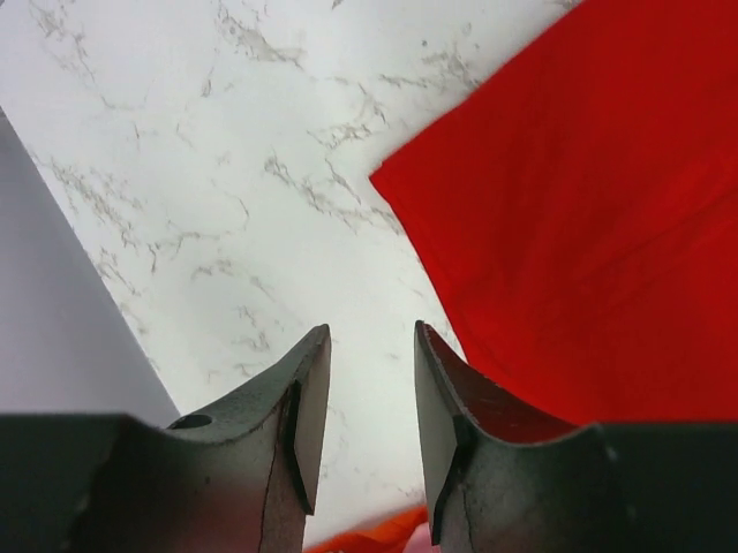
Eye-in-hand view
The red cloth at <565, 206> lies to the gripper's right.
From where the picture was taken, the red cloth at <565, 206> is about 0.260 m away.
